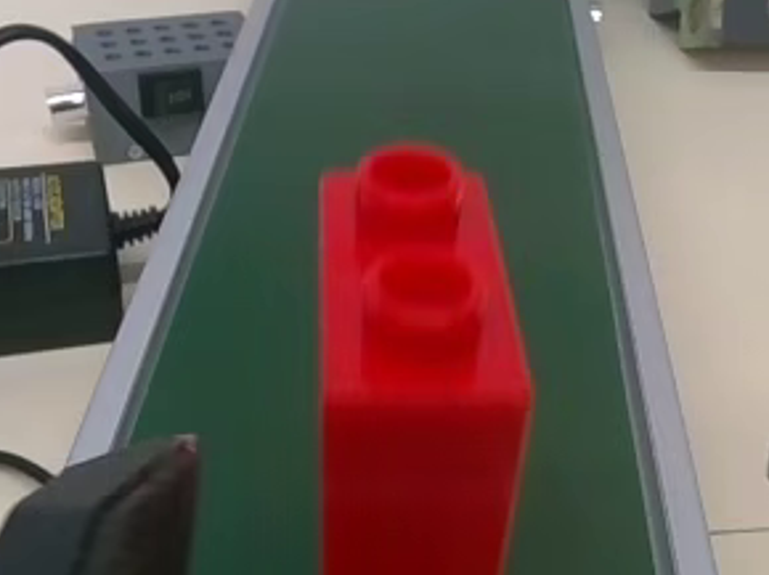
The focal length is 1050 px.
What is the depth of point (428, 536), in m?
0.09
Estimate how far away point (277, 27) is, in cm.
28.6
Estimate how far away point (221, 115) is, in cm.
24.8
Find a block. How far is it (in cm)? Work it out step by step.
Location: (420, 472)
Endpoints: (323, 487), (519, 488)
Size in the image = sqrt((519 - 323)^2 + (488 - 487)^2) = 196 px
Physical size: about 1.6 cm
Distance from the camera = focal length * physical size / size in the image = 1050 * 1.6 / 196 = 8.6 cm
